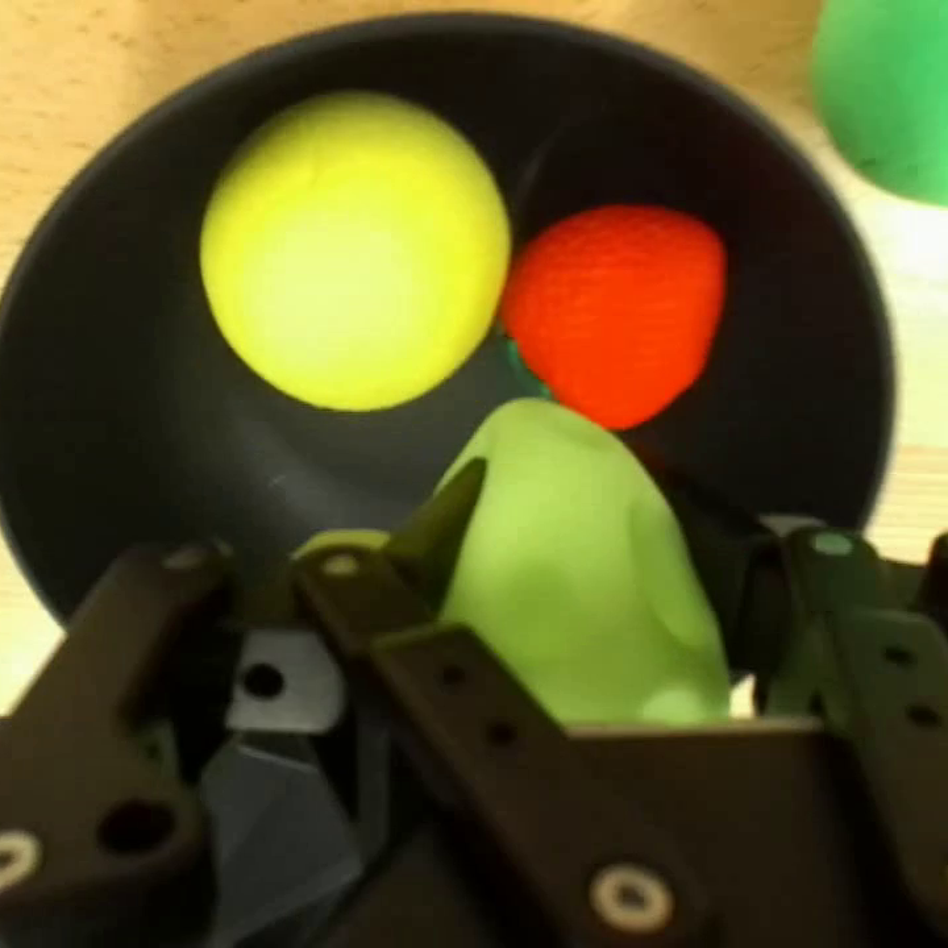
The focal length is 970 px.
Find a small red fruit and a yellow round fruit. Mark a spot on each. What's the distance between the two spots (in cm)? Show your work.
Small red fruit: pixel (619, 316), depth ~ 19.0 cm
Yellow round fruit: pixel (356, 252), depth ~ 16.6 cm
Difference across the image ~ 5.1 cm
Depth difference = 19.0 - 16.6 = 2.4 cm
Distance = sqrt(difference across the image**2 + depth difference**2) = sqrt(5.1**2 + 2.4**2) = 5.6 cm
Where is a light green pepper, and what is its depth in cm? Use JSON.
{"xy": [577, 579], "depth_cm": 12.2}
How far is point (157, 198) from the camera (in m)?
0.186
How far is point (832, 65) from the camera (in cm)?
17.0
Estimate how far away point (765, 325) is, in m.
0.196
